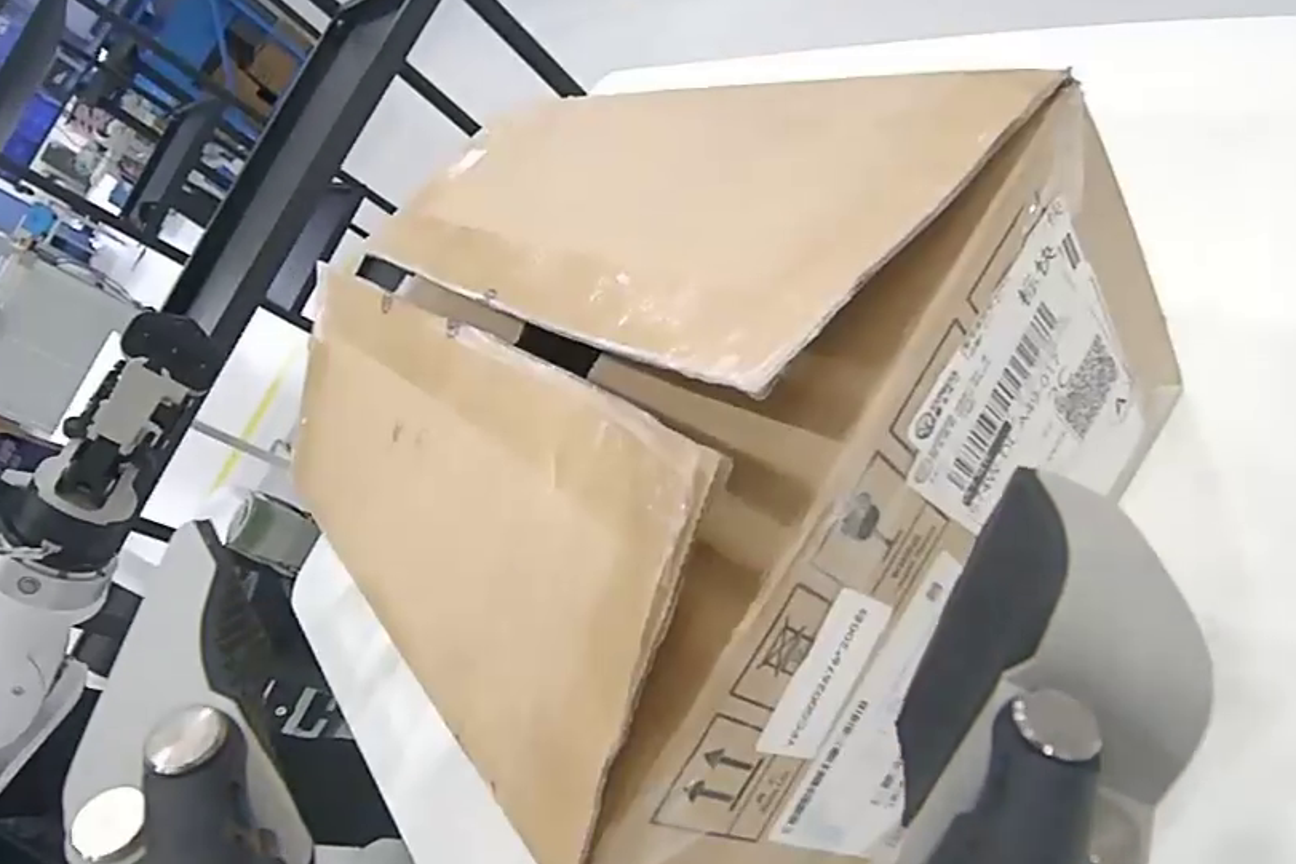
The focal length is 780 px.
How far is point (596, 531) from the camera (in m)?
0.198
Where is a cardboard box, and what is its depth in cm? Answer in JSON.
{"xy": [667, 583], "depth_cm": 17.8}
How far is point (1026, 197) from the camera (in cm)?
19.2
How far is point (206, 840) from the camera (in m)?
0.071
